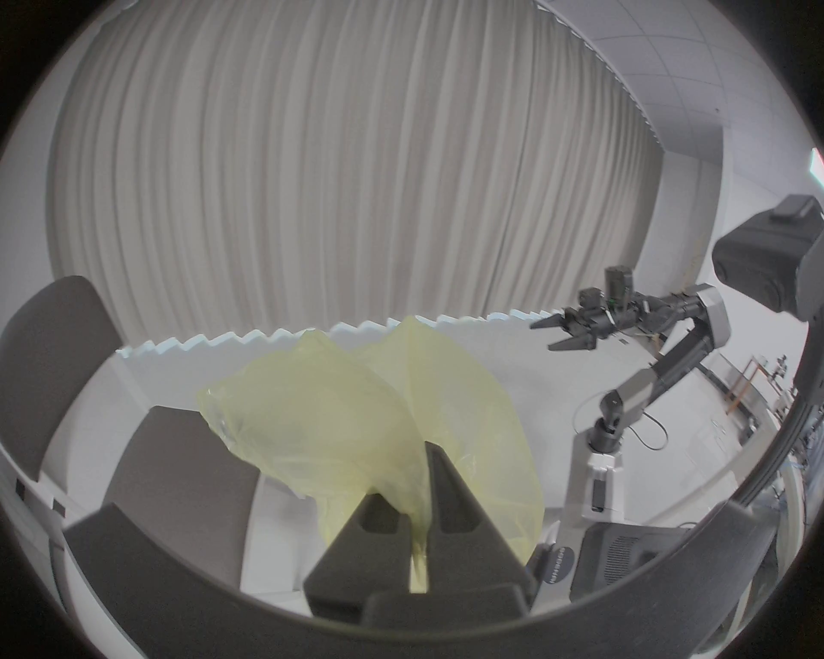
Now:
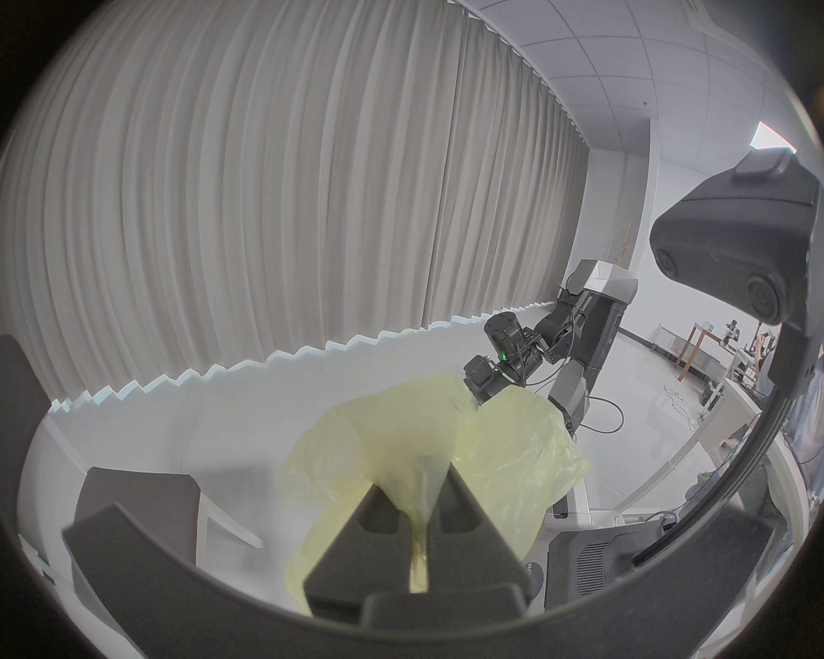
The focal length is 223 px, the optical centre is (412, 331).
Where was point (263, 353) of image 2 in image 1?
[328, 323]
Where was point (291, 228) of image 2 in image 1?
[367, 208]
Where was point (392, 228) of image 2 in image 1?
[463, 216]
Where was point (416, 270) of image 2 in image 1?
[482, 258]
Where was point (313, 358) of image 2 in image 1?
[374, 333]
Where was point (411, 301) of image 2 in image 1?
[474, 289]
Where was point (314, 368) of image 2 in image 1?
[375, 342]
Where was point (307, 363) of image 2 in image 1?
[368, 337]
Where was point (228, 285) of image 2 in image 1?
[303, 257]
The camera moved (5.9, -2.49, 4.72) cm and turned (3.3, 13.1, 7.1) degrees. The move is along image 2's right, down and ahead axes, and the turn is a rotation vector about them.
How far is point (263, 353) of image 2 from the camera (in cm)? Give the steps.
Same point in image 1: (328, 323)
Lens distortion: too large to triangulate
Estimated depth ~ 121.4 cm
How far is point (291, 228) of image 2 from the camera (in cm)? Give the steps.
Same point in image 1: (367, 208)
Lens distortion: too large to triangulate
Estimated depth ~ 103.0 cm
